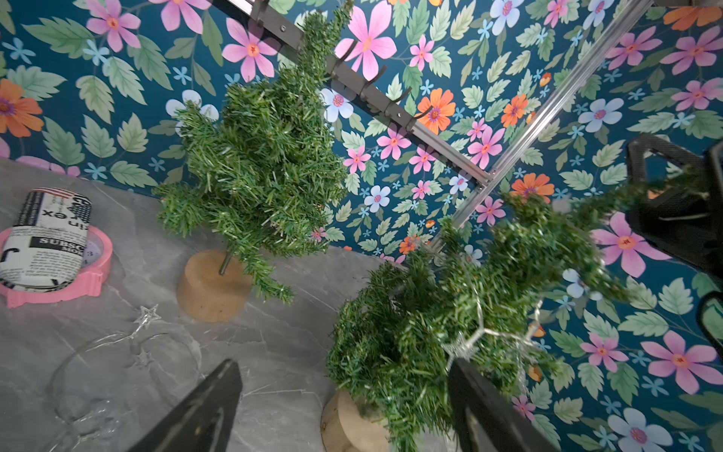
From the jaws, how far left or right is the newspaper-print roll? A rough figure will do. Left: 0.35 m.
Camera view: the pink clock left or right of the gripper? Left.
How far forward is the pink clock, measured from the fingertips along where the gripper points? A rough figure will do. 0.20 m.
